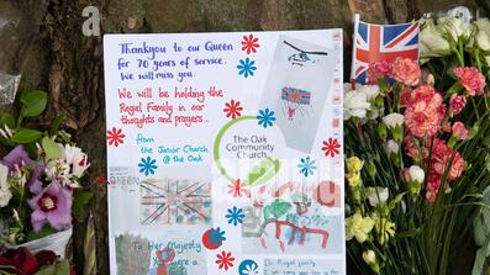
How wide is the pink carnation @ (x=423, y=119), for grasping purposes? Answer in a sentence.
A gripper closing on the pink carnation @ (x=423, y=119) needs an opening of about 0.05 metres.
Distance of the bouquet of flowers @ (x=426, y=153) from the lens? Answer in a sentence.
The distance between the lens and the bouquet of flowers @ (x=426, y=153) is 1.22 metres.
